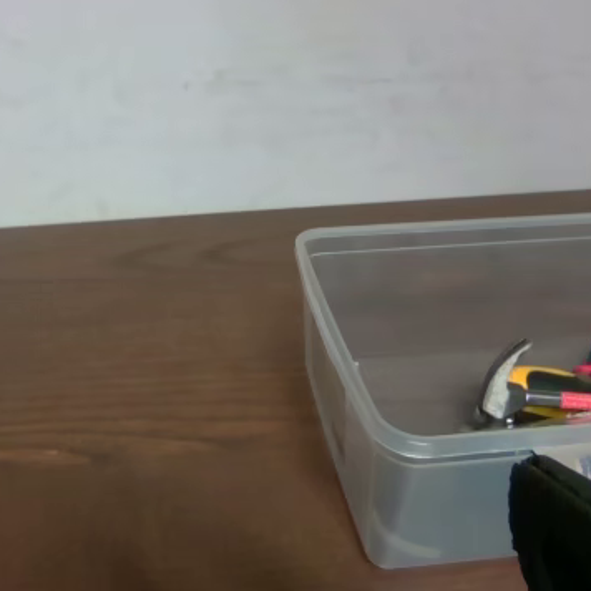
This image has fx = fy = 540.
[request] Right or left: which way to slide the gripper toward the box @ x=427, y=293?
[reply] Right
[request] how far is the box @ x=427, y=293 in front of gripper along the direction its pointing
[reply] 0.259 metres
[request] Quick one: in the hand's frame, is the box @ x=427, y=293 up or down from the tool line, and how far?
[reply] Down: 0.089 metres
